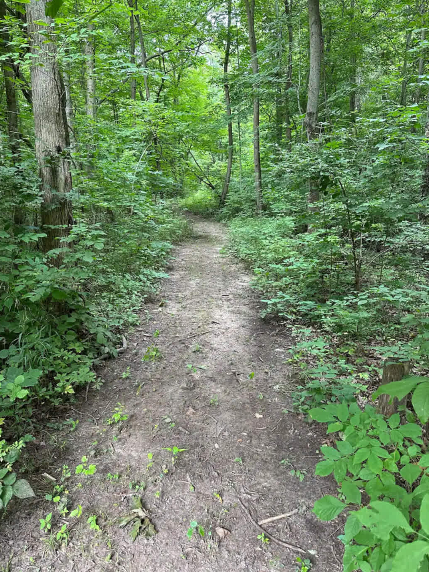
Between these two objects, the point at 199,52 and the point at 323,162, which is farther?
the point at 199,52

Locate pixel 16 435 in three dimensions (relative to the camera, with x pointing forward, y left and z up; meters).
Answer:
(2.77, 1.73, -1.30)

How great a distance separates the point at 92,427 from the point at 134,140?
7.79 m

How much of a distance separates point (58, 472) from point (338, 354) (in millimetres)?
3192

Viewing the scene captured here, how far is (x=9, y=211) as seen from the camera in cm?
398

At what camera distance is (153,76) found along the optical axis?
575cm

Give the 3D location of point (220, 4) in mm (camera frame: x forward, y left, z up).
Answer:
(12940, -270, 12068)

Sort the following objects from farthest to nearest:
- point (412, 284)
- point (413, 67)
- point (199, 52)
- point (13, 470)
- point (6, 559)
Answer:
point (199, 52) → point (413, 67) → point (412, 284) → point (13, 470) → point (6, 559)

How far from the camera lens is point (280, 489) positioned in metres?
2.46

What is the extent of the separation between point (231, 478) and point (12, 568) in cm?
151

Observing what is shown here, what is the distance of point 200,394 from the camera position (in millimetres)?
3514

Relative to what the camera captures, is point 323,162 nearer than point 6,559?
No

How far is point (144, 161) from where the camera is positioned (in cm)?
794

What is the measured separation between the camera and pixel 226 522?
2259mm

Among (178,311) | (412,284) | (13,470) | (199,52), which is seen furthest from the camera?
(199,52)

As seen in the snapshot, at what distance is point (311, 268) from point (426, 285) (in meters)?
1.69

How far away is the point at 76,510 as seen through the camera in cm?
231

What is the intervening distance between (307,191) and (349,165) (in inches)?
36.5

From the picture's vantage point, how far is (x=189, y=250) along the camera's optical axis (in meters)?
10.1

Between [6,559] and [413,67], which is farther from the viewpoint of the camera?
[413,67]

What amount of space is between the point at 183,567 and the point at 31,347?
8.10 ft

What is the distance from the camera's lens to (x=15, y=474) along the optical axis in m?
2.31

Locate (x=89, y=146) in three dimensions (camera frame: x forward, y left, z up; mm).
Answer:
(5953, 2433, 2712)
